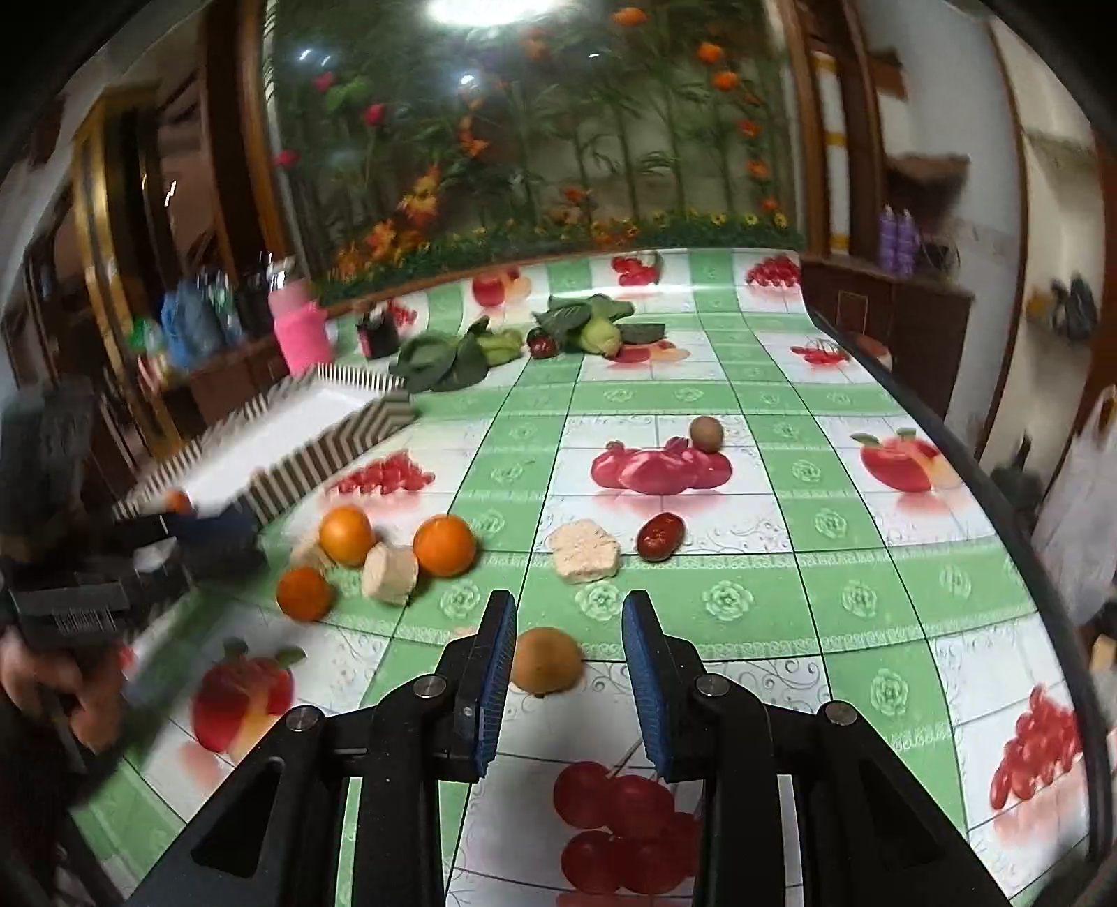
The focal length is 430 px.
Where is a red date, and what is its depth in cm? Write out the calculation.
Pixel: (661, 536)
Opposite edges: (641, 557), (680, 518)
Size in pixels = √((680 - 641)² + (557 - 518)²) = 55 px
Physical size ≈ 2.8 cm
Distance = focal length · physical size / size in pixels = 430 · 2.8 / 55 = 21.9 cm
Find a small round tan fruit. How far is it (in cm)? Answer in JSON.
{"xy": [549, 659], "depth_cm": 15.0}
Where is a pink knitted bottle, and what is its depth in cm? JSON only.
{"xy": [300, 332], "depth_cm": 52.5}
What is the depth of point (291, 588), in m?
0.190
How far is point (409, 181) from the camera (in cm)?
102.6
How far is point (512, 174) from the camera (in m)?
1.043
